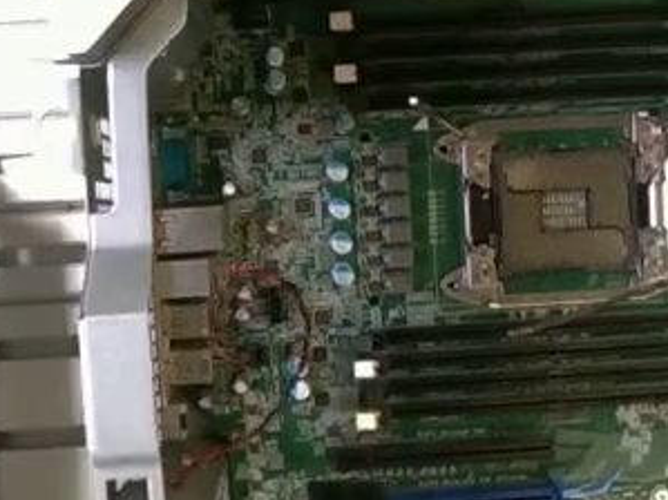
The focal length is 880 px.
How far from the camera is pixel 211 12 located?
33.4 centimetres

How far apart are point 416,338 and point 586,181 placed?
0.310 ft

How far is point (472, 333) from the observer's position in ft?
1.198

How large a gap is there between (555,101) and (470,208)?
0.185ft

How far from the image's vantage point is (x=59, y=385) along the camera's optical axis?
37.1 centimetres

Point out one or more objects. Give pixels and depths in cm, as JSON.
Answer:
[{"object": "motherboard", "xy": [546, 367], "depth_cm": 36.8}]

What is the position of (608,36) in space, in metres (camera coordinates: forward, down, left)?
(0.366, -0.087, -0.111)

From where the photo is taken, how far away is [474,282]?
36.4cm

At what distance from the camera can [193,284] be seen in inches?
13.07

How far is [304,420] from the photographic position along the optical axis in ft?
1.192

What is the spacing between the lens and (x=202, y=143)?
0.358m

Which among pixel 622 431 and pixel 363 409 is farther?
pixel 622 431

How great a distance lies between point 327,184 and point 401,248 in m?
0.040

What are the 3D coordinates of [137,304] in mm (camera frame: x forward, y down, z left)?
(209, 13, 47)

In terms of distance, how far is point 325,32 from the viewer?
1.169ft

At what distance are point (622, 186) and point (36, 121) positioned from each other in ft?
0.807
